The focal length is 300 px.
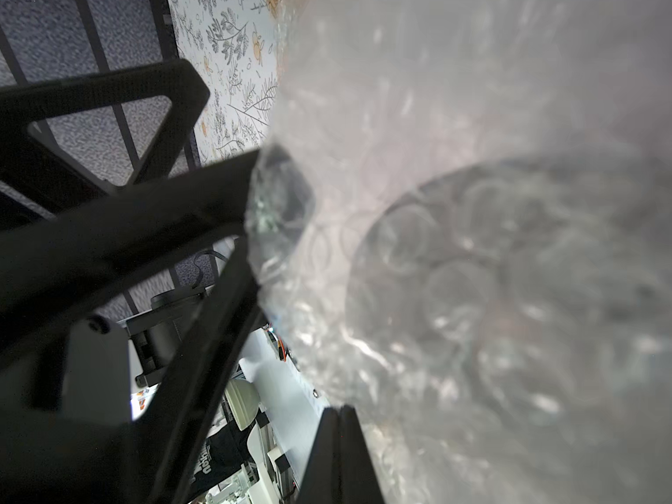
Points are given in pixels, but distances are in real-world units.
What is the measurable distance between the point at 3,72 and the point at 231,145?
0.30 m

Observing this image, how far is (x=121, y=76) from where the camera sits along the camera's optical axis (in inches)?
4.08

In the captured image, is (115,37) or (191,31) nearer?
(191,31)

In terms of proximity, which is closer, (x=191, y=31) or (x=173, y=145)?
(x=173, y=145)

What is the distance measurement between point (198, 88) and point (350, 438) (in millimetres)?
130

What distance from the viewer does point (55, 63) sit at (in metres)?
0.38

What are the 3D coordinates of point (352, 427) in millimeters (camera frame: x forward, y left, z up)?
(81, -5, -45)

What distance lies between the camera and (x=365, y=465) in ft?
0.23

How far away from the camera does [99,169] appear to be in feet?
1.52

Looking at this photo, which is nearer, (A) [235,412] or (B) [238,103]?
(B) [238,103]

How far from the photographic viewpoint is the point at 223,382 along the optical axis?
0.06 m

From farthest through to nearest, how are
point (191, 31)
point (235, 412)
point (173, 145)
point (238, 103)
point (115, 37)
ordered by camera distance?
point (235, 412) → point (115, 37) → point (191, 31) → point (238, 103) → point (173, 145)

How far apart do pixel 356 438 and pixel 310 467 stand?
0.048 feet

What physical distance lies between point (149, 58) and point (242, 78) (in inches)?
11.20

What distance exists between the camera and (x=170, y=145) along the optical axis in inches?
4.89

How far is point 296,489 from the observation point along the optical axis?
692mm

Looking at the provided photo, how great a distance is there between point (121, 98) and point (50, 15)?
429mm

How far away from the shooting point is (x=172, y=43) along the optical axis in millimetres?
415

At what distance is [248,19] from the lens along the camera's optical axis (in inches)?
8.53

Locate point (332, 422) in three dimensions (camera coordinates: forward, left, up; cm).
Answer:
(8.4, 0.1, -4.5)

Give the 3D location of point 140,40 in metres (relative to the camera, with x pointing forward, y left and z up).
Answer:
(0.414, 0.273, 0.275)

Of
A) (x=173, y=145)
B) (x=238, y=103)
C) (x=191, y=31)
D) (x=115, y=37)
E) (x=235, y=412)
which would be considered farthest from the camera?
(x=235, y=412)

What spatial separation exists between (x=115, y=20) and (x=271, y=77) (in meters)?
0.35
